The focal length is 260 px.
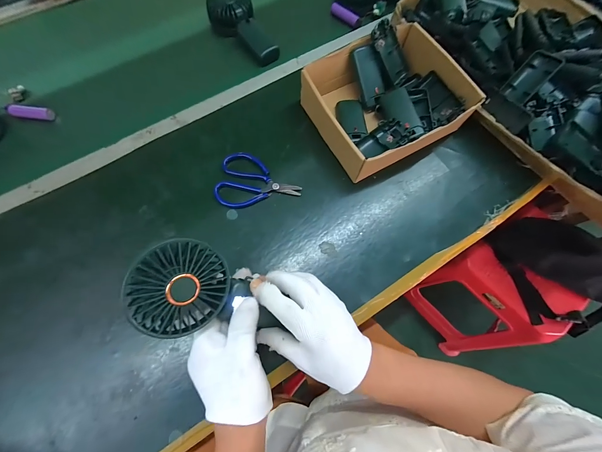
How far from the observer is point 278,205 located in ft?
1.296

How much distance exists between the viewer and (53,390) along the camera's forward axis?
31.2 centimetres

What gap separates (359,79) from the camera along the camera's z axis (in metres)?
0.421

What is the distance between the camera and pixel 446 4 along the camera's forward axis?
446 mm

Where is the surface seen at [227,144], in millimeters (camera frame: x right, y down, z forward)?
(-118, -130, 419)

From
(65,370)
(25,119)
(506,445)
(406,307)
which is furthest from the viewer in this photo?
(406,307)

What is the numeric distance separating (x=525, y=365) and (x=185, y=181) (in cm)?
148.6

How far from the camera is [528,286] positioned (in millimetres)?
598

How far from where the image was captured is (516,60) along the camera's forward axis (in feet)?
1.387

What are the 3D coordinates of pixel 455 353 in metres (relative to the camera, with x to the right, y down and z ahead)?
(0.560, 0.462, 0.947)

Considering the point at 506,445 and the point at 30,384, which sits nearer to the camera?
the point at 506,445

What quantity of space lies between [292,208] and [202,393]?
249mm

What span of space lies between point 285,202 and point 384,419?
313mm

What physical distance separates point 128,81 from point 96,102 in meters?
0.069

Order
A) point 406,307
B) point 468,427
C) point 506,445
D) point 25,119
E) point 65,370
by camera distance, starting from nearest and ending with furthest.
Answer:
point 506,445, point 468,427, point 65,370, point 25,119, point 406,307

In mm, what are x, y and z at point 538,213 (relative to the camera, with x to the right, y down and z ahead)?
(610, -31, 673)

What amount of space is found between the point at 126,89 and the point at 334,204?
44.9 centimetres

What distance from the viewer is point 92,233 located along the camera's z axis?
378mm

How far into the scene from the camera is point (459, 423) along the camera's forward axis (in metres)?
0.292

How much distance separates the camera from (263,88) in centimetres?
45.3

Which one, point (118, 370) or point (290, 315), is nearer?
point (290, 315)

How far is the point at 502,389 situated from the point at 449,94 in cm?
41.0

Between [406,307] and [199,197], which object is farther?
[406,307]
